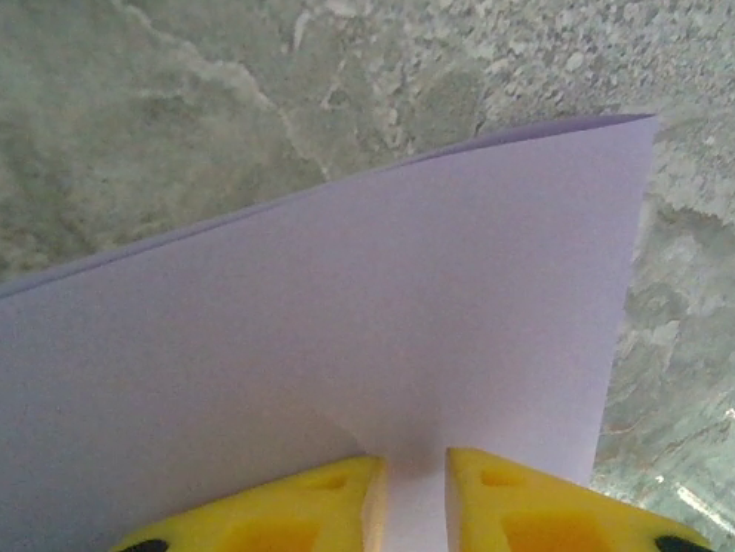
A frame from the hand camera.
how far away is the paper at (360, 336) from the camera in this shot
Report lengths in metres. 0.078 m, roughly.
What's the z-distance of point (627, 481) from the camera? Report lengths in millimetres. About 158 mm from the camera.
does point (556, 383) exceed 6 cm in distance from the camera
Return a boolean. true
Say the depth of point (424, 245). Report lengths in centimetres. Depth: 7.8 cm.
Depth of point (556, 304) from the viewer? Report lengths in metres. Maybe 0.101 m.
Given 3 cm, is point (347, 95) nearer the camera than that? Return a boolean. false
